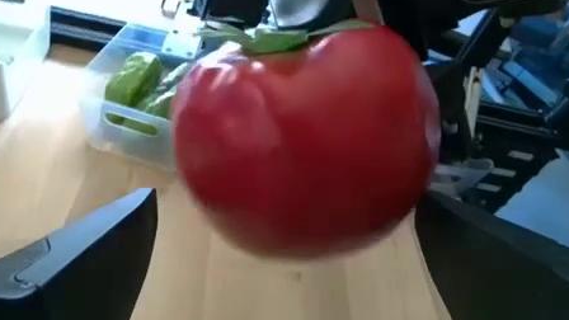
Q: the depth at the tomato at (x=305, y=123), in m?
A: 0.089
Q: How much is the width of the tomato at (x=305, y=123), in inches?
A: 2.6
